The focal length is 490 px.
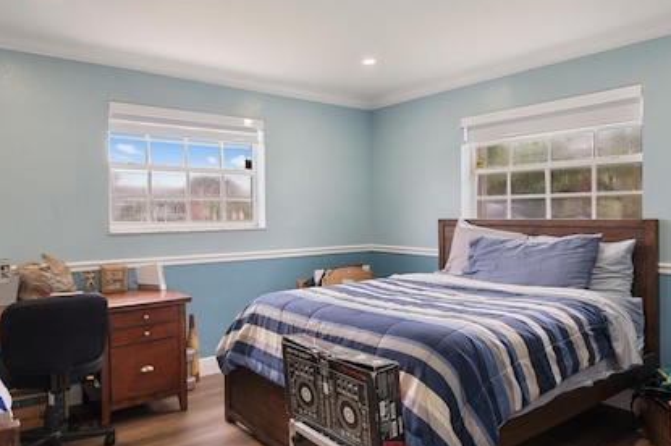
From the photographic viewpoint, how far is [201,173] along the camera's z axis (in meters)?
3.99

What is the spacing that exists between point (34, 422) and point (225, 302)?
1.58 metres

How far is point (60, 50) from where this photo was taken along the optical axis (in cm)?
313

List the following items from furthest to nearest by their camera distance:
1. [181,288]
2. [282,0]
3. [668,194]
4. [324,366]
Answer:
1. [181,288]
2. [668,194]
3. [282,0]
4. [324,366]

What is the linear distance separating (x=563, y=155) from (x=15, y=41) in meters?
3.89

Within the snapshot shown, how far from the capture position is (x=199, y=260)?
386 centimetres

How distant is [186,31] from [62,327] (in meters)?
1.90

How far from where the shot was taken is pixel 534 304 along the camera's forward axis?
8.65 feet

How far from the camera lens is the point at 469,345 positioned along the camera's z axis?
200cm

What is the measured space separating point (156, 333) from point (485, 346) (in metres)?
2.04

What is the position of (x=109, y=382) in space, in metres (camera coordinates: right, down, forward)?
(-1.37, 0.95, 2.88)

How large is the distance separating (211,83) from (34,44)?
4.24 feet

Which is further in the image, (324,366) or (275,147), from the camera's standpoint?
(275,147)

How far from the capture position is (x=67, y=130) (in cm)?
321

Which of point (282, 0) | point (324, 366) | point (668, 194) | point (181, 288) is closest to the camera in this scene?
point (324, 366)

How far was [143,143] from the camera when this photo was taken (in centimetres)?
366

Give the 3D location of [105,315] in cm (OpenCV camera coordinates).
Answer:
(-122, 49, 252)

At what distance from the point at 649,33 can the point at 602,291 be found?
5.38 ft

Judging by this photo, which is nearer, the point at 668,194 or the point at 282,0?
the point at 282,0

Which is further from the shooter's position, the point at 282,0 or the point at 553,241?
the point at 553,241

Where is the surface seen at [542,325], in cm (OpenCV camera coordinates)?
(94, 47, 235)

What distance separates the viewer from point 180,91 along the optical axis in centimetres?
373

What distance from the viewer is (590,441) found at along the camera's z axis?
9.58ft
